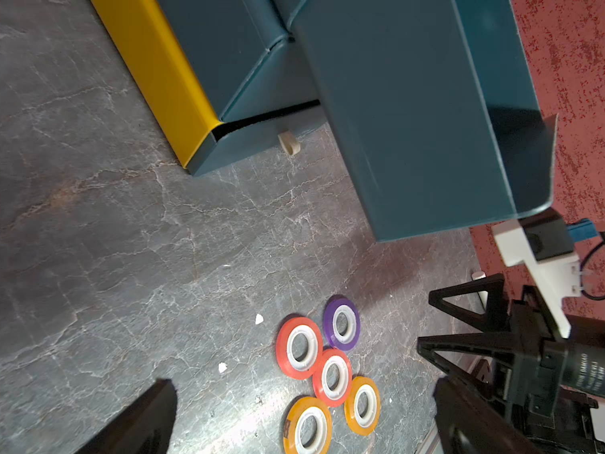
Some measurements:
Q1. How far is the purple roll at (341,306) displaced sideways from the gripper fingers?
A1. right: 43 millimeters

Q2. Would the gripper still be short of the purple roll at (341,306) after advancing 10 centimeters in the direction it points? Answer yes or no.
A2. yes

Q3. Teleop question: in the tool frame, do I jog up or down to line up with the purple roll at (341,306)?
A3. down

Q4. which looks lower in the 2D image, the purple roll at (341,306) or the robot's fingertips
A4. the robot's fingertips

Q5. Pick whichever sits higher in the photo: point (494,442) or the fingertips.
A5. the fingertips

